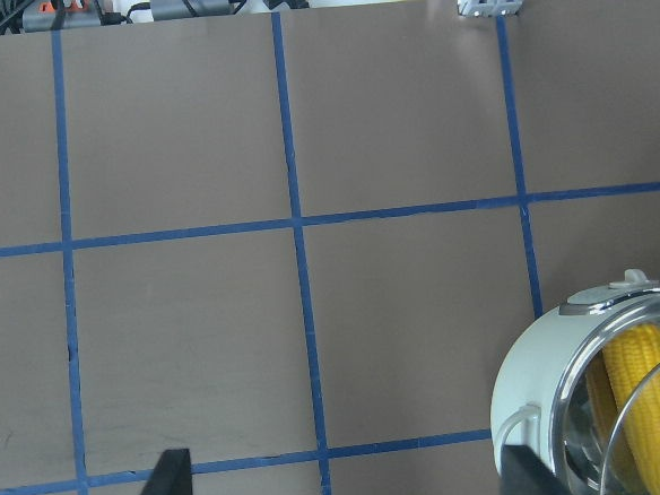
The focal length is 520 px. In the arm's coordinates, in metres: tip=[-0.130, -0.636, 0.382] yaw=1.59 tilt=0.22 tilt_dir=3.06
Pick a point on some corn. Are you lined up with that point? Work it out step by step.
Corn: at (631, 355)
Where the gripper would land: (306, 372)
Error right in the picture ~ 0.283 m
Error up in the picture ~ 0.017 m
Picture right, in the arm's axes = (cos(yaw), sin(yaw)) = (cos(1.59), sin(1.59)) = (-0.019, 1.000)
Picture up, in the arm's axes = (-sin(yaw), cos(yaw)) = (-1.000, -0.019)
Move = error right * picture right + error up * picture up = 0.283 * (-0.019, 1.000) + 0.017 * (-1.000, -0.019) = (-0.022, 0.283) m
Target = tip + move = (-0.130, -0.636) + (-0.022, 0.283) = (-0.152, -0.353) m
Distance to move = sqrt((-0.022)**2 + 0.283**2) = 0.284 m
Lined up (within 0.02 m)? 0.284 >= 0.02, so no
